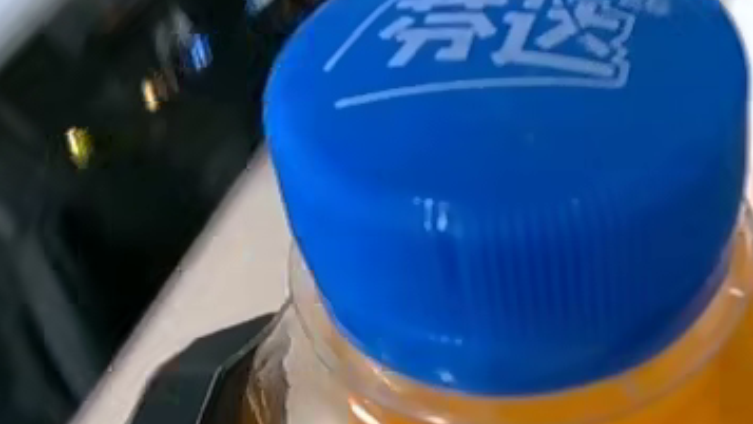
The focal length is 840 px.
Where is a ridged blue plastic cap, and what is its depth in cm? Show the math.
Location: (507, 123)
Edges: (275, 165), (745, 165)
Apparent size = 745 - 275 = 470 px
True size: about 3.3 cm
Depth = focal length * true size / apparent size = 840 * 3.3 / 470 = 5.9 cm
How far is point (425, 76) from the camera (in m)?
0.060
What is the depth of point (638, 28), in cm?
6.1
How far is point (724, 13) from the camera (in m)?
0.063
